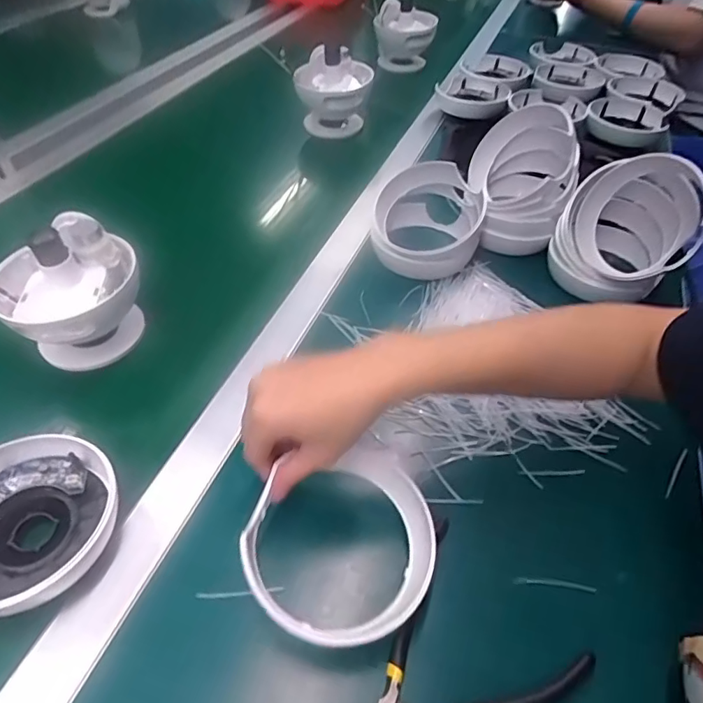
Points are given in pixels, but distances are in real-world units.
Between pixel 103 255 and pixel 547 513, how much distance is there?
1.387ft

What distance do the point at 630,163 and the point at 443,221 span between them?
201 mm

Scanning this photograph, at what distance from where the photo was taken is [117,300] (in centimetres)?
43.0

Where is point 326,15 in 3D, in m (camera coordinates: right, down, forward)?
(-0.054, -0.729, 1.102)

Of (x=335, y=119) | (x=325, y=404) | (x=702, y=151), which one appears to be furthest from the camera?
(x=702, y=151)

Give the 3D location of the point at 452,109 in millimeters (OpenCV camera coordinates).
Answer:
(156, -374, 784)

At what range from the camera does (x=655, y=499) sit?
15.15 inches

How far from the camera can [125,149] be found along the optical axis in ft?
2.417

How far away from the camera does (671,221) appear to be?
55.2 cm

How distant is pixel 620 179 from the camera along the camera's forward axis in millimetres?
504

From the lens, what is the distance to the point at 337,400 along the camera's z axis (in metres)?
0.298

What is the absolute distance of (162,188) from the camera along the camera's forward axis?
78.8cm

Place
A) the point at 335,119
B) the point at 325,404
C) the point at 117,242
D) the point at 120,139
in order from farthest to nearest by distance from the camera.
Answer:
the point at 335,119 → the point at 120,139 → the point at 117,242 → the point at 325,404

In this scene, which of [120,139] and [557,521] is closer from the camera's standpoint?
[557,521]

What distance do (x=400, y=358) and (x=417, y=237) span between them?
343 millimetres

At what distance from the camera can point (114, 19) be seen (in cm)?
115.4

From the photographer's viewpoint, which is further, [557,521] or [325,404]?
[557,521]

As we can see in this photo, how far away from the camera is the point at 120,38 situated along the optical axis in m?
1.172

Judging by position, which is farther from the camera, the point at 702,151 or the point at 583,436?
the point at 702,151

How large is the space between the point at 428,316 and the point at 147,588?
0.330m

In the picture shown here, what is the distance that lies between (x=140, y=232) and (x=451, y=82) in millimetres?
572

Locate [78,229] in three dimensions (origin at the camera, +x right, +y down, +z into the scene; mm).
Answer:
(-234, -105, 435)

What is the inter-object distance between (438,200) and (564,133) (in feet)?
0.492
